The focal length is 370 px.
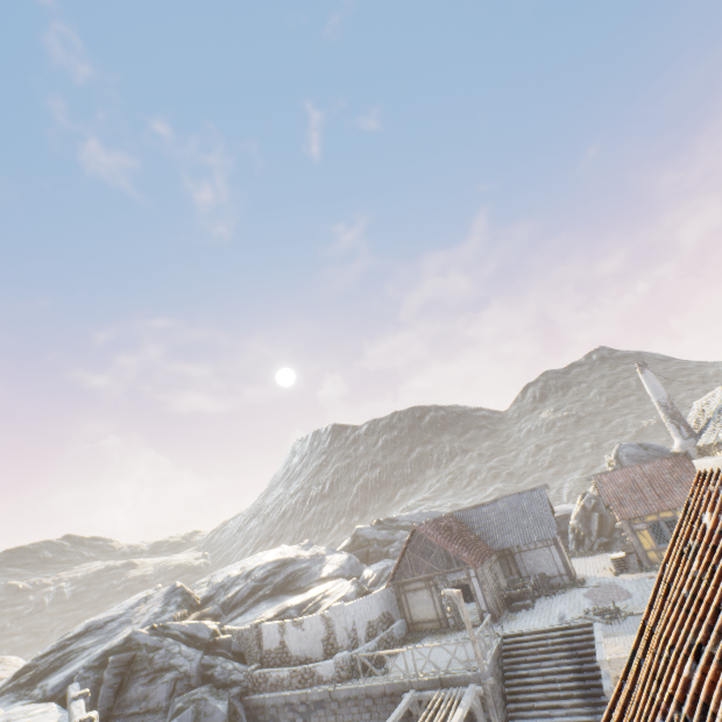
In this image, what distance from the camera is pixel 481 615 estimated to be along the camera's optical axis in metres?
21.2

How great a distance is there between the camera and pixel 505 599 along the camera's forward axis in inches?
932

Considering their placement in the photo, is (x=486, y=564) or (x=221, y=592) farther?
(x=221, y=592)

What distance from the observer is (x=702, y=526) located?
16.4 feet

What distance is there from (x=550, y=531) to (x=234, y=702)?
21.1 metres

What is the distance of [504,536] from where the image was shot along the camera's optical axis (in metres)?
26.0

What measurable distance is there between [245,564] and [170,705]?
18.5 metres

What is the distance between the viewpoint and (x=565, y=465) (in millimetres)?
77448

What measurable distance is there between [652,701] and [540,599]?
2253 centimetres

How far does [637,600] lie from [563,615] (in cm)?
359

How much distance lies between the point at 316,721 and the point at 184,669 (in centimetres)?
792

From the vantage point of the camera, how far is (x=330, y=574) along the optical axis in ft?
110

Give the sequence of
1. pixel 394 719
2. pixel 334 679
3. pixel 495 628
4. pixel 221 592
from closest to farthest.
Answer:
1. pixel 394 719
2. pixel 334 679
3. pixel 495 628
4. pixel 221 592

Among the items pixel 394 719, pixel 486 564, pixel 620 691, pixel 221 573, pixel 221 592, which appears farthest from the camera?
pixel 221 573

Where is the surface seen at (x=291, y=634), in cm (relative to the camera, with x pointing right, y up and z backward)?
(-399, -1584, -2146)

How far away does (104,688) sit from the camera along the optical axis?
20049 mm

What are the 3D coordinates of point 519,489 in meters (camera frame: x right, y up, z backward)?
(31.24, -25.47, -72.76)

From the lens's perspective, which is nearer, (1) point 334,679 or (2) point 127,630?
(1) point 334,679

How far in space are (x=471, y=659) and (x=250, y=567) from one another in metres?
24.7

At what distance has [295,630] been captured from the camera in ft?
70.3

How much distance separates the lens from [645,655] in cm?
505

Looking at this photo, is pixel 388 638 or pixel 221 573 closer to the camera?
pixel 388 638

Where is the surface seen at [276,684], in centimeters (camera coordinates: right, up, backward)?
(-457, -1761, -2016)
